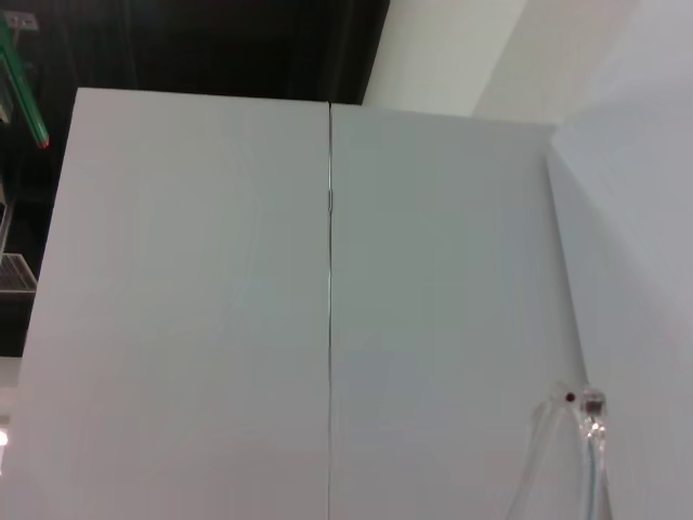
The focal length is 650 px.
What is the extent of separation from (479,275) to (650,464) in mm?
310

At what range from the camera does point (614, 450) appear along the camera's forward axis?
0.764 meters

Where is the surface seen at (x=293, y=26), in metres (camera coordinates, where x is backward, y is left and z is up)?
(-3.457, 0.313, 1.233)

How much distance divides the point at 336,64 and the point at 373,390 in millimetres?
2466

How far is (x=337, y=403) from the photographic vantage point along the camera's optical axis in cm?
84.0

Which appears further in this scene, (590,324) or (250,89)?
(250,89)

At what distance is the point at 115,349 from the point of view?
2.753ft

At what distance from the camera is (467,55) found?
61.17 inches

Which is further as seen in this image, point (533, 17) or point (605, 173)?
point (533, 17)

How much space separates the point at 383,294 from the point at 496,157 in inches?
10.59

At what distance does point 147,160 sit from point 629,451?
729mm

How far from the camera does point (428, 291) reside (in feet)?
2.919

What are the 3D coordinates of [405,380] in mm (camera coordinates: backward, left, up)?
(-855, -67, -155)

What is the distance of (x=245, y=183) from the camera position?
943mm

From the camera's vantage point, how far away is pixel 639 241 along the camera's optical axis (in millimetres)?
737

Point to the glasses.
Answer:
[585, 406]

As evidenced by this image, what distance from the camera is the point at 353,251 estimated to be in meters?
0.912
